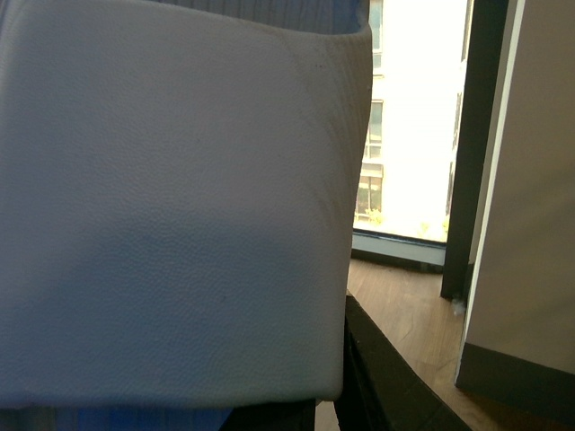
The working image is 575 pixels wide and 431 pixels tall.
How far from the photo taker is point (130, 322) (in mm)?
62

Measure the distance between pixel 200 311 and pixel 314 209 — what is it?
0.028 meters

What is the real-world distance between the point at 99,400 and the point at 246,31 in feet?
0.233

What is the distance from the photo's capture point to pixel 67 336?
6.2cm

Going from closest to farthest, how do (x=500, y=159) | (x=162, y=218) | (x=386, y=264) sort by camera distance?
(x=162, y=218) < (x=500, y=159) < (x=386, y=264)

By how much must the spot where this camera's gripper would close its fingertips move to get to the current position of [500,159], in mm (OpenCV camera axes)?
(270, -101, 361)

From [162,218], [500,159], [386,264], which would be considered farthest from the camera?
[386,264]

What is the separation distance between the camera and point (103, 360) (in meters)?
0.062

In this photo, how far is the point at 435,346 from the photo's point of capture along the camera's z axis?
72.7cm

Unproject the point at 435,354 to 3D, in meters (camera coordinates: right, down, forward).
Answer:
(0.295, 0.265, 0.707)

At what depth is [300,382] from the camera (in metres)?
0.063

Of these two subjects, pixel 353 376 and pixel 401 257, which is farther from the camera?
pixel 401 257

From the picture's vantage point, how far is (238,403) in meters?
0.063

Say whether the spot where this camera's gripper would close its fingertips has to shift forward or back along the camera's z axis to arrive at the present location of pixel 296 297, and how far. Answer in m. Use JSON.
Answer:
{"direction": "back", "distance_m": 0.034}

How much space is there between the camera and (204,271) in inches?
2.46

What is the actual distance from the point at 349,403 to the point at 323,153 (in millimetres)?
49

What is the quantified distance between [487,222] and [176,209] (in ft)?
1.760

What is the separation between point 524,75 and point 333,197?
18.63 inches

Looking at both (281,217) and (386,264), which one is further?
(386,264)

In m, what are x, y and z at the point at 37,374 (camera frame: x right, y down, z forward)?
(-0.044, 0.027, 0.062)

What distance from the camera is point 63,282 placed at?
0.205 ft

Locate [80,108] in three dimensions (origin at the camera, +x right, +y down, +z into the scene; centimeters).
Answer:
(-3.6, -2.0, 6.3)

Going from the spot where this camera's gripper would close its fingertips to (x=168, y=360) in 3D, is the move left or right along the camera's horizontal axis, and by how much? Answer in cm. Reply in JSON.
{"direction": "left", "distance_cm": 2.9}

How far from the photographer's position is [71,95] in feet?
0.207

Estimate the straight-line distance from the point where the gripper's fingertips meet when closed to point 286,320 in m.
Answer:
0.036

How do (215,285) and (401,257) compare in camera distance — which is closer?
(215,285)

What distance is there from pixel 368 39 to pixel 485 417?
0.723 metres
